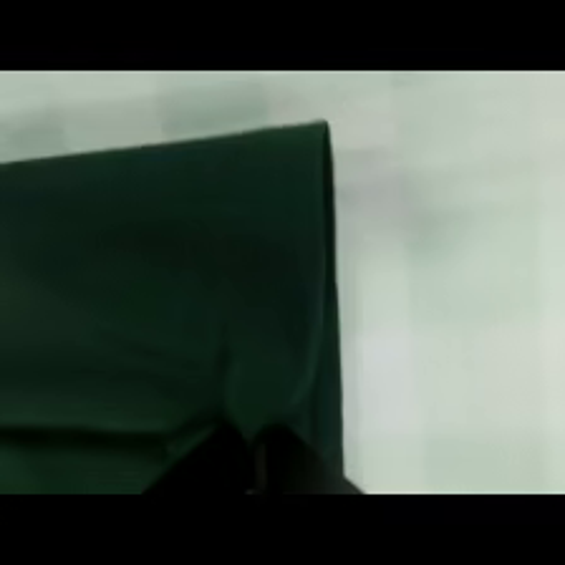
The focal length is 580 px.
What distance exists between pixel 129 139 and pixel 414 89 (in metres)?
0.103

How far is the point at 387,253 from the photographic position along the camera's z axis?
7.82 inches

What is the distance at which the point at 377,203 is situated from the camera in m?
0.195

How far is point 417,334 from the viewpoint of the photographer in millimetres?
203

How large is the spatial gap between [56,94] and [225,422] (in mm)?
142

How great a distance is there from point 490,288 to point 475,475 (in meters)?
0.071

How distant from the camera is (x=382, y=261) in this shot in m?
0.200

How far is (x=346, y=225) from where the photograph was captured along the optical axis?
0.200m

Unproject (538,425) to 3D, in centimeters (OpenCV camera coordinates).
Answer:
(10.0, 3.8, 19.9)

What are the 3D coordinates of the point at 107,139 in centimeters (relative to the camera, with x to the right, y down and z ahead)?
(-5.3, -6.7, 22.1)

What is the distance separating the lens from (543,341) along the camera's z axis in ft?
0.623

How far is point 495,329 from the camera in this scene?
19.4 cm

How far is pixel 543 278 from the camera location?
0.185 metres

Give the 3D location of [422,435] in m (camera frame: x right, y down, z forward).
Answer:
(0.065, 0.045, 0.213)

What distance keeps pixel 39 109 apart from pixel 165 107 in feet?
0.180

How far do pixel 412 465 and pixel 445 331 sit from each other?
0.055m

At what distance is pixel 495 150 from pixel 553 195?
22 millimetres

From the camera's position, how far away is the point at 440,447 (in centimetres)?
21.3
